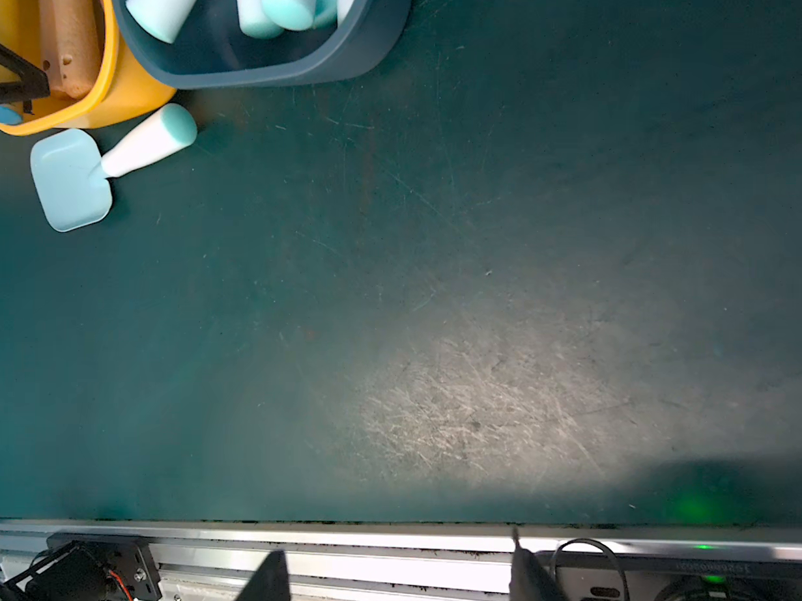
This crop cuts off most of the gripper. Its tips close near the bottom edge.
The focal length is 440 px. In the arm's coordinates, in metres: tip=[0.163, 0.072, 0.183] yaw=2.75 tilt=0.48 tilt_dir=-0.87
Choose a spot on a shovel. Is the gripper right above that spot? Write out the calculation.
Shovel: at (70, 167)
Where the gripper would land: (531, 355)
Offset right in the image ≈ -0.381 m
Offset up in the image ≈ 0.107 m
Image right, in the arm's axes = (cos(yaw), sin(yaw)) = (cos(2.75), sin(2.75)) = (-0.924, 0.382)
Image up, in the arm's axes = (-sin(yaw), cos(yaw)) = (-0.382, -0.924)
Move = offset right × image right + offset up × image up = -0.381 × (-0.924, 0.382) + 0.107 × (-0.382, -0.924) = (0.311, -0.244) m
New position = tip + move = (0.163, 0.072) + (0.311, -0.244) = (0.474, -0.172) m
Distance to move = √(0.311² + (-0.244)²) = 0.395 m
Lined up (within 0.02 m)? 0.395 ≥ 0.02, so no
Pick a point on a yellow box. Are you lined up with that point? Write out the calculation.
Yellow box: at (126, 94)
Where the gripper would land: (531, 355)
Offset right in the image ≈ -0.248 m
Offset up in the image ≈ 0.140 m
Image right, in the arm's axes = (cos(yaw), sin(yaw)) = (cos(2.75), sin(2.75)) = (-0.924, 0.382)
Image up, in the arm's axes = (-sin(yaw), cos(yaw)) = (-0.382, -0.924)
Move = offset right × image right + offset up × image up = -0.248 × (-0.924, 0.382) + 0.140 × (-0.382, -0.924) = (0.176, -0.224) m
New position = tip + move = (0.163, 0.072) + (0.176, -0.224) = (0.339, -0.152) m
Distance to move = √(0.176² + (-0.224)²) = 0.285 m
Lined up (within 0.02 m)? 0.285 ≥ 0.02, so no
